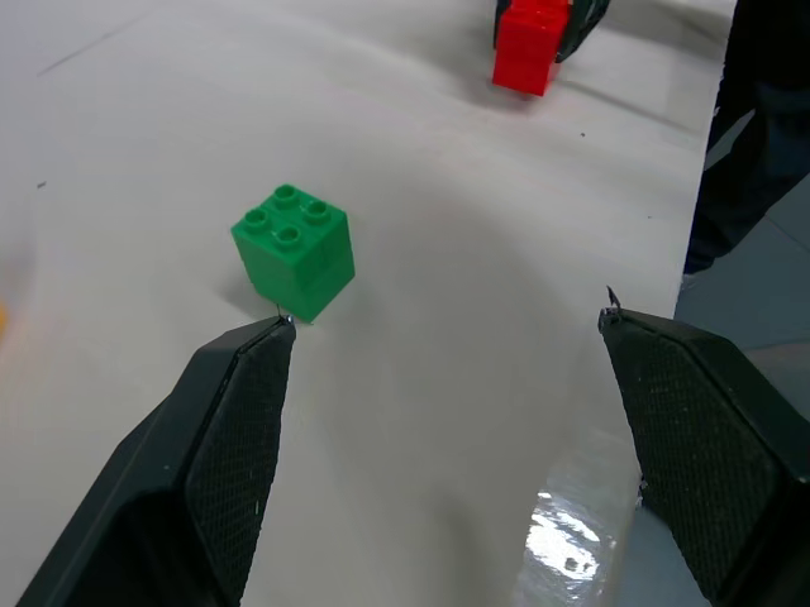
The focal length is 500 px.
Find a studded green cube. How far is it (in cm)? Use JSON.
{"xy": [294, 245], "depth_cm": 17.8}
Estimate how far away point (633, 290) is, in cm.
21.8
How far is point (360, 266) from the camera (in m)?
0.226
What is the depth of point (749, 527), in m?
0.060
